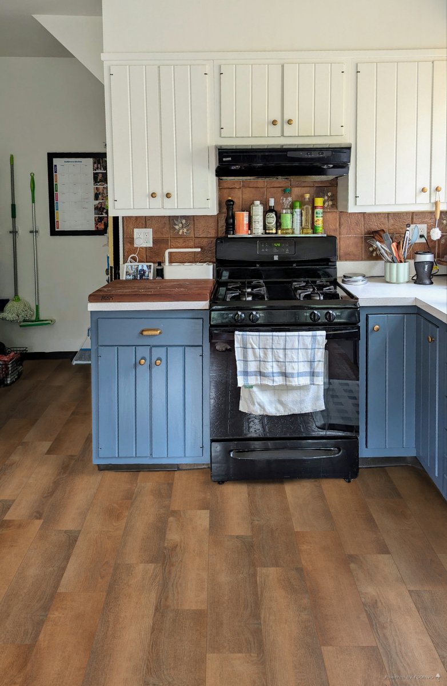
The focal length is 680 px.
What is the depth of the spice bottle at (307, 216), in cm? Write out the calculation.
Opposite edges: (306, 193), (306, 234)
Real size ≈ 23.0 cm
Size in the image = 234 − 193 = 41 px
Distance from the camera = focal length × real size / size in the image = 680 × 23.0 / 41 = 381.5 cm
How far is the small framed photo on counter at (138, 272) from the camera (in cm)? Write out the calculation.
Opposite edges: (123, 271), (153, 270)
Real size ≈ 17.4 cm
Size in the image = √((153 − 123)² + (271 − 270)²) = 30 px
Distance from the camera = focal length × real size / size in the image = 680 × 17.4 / 30 = 394.4 cm
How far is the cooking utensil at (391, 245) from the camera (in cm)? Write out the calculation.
Opposite edges: (384, 232), (399, 261)
Real size ≈ 17.5 cm
Size in the image = √((399 − 384)² + (261 − 232)²) = 33 px
Distance from the camera = focal length × real size / size in the image = 680 × 17.5 / 33 = 360.6 cm
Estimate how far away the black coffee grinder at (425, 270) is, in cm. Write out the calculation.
Opposite edges: (424, 251), (424, 285)
Real size ≈ 17.8 cm
Size in the image = 285 − 251 = 34 px
Distance from the camera = focal length × real size / size in the image = 680 × 17.8 / 34 = 356.0 cm
